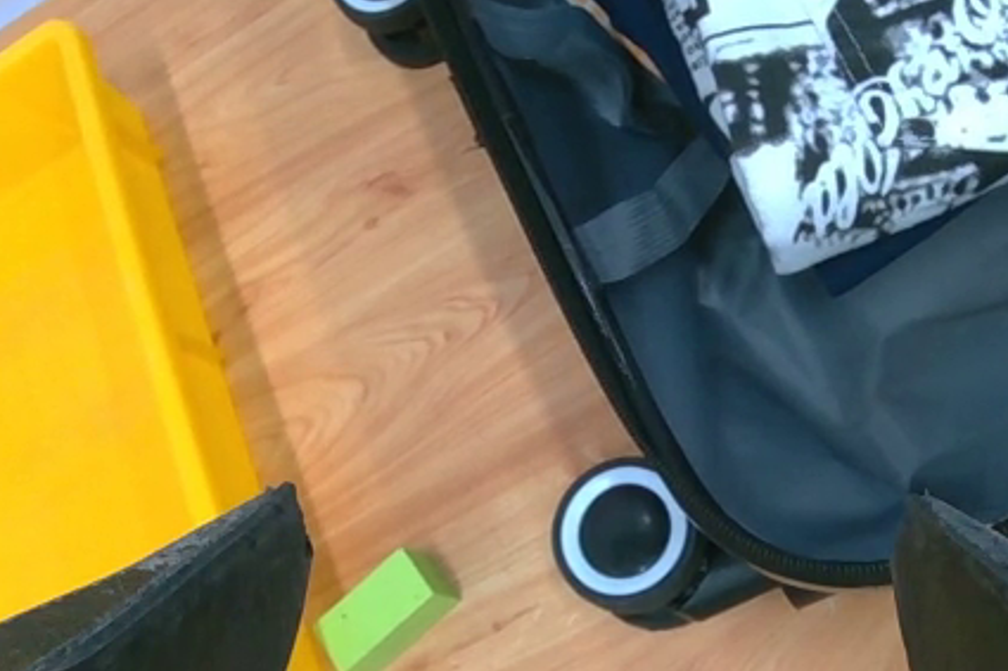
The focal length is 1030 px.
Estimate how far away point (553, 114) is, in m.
0.37
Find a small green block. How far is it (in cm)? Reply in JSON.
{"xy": [399, 601], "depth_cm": 39.3}
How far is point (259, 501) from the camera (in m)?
0.13
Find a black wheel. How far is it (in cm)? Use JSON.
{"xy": [629, 546], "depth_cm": 34.3}
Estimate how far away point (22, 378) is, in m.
0.51
